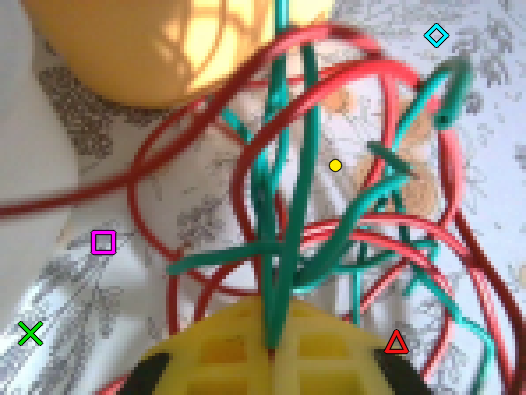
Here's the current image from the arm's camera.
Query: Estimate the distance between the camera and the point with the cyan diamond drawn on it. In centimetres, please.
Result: 19.6 centimeters
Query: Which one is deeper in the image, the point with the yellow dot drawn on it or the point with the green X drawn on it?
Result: The point with the yellow dot drawn on it
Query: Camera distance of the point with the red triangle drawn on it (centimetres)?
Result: 11.3 centimeters
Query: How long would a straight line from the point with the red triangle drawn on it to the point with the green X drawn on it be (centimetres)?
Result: 12.3 centimeters
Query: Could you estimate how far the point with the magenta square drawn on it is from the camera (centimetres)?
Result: 11.8 centimeters
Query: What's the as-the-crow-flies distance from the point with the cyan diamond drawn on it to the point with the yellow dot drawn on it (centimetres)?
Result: 12.5 centimeters
